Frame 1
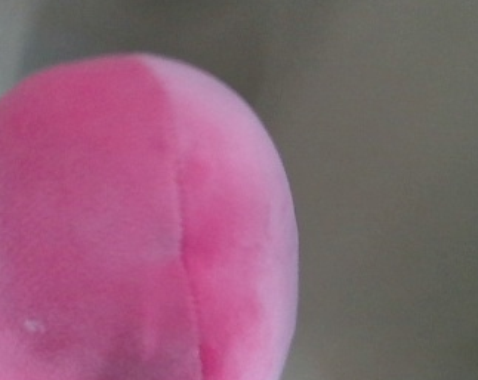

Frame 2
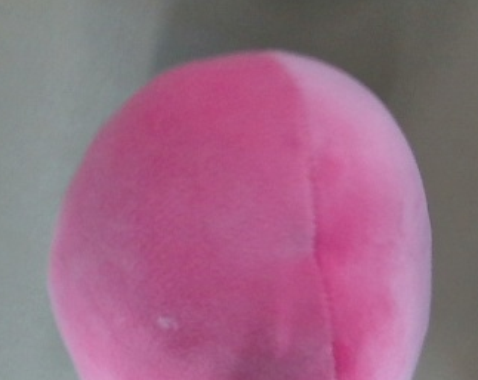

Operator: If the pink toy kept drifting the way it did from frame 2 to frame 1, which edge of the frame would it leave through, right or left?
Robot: Left.
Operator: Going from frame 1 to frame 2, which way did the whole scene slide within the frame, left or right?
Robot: Right.
